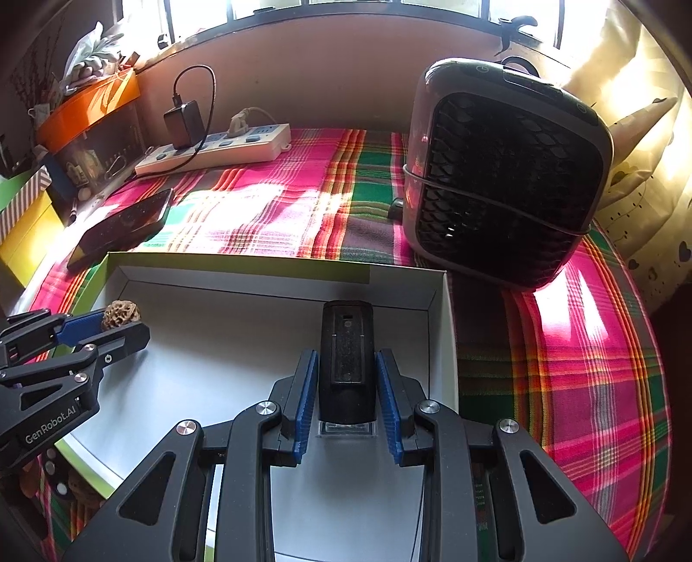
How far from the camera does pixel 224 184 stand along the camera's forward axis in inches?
10.02

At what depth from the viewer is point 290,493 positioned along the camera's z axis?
9.3 cm

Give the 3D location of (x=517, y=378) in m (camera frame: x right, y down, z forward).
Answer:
(0.098, 0.050, 0.122)

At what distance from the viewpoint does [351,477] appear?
9.8 centimetres

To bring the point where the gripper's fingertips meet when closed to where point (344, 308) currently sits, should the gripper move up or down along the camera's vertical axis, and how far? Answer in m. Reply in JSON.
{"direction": "up", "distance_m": 0.028}

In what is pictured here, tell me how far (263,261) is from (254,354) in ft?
0.163

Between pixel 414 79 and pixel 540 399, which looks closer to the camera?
pixel 540 399

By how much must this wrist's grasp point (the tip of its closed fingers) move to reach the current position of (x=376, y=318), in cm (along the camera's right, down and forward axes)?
(1.6, -2.1, 1.6)

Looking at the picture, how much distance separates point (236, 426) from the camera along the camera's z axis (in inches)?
2.65

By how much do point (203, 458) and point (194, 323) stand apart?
0.105m

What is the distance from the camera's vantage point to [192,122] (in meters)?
0.271

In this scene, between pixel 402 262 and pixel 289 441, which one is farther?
pixel 402 262

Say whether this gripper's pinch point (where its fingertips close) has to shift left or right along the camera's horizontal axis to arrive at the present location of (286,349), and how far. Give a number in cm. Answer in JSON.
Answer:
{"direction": "left", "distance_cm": 3.1}

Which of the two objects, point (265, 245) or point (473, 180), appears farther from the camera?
point (265, 245)

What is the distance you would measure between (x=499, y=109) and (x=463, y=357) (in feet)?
0.417

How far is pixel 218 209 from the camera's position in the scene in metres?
0.222

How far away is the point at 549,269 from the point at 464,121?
96 mm

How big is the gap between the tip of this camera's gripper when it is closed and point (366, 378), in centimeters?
2.4

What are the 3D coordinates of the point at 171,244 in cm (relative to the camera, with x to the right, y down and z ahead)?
(-15.0, -4.0, 19.5)

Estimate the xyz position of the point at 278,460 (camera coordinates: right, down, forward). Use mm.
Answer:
(-19, 50, 64)

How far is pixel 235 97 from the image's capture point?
35.1cm

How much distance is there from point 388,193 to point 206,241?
0.163m

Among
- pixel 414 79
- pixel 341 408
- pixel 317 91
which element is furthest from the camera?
pixel 317 91

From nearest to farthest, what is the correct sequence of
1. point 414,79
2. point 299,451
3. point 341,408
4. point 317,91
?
point 299,451 < point 341,408 < point 414,79 < point 317,91

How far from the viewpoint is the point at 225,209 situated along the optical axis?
0.221m

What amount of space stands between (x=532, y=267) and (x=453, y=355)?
0.083m

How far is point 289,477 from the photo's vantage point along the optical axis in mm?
98
